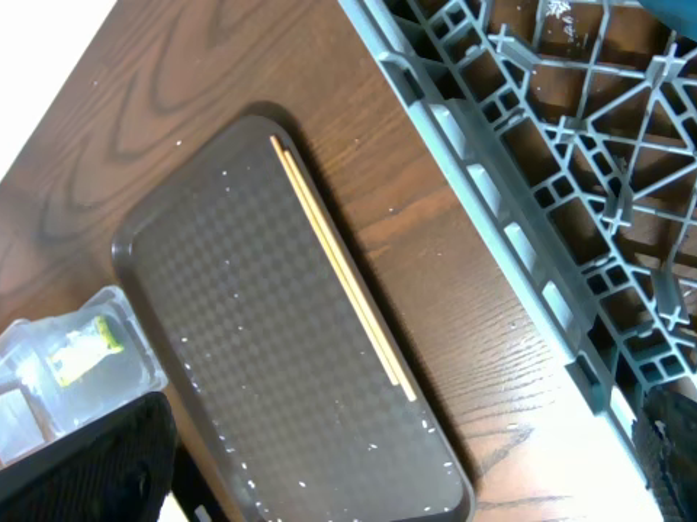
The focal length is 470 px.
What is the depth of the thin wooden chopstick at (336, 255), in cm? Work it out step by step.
True span ≈ 25.5 cm
Edge pixels: (277, 138), (410, 401)
Span in pixels = √((410 - 277)² + (401 - 138)²) = 295 px
Distance from the camera = focal length × true span / span in pixels = 470 × 25.5 / 295 = 40.6 cm
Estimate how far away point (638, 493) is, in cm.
34.7
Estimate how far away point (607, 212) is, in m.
0.29
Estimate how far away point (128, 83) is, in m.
0.47
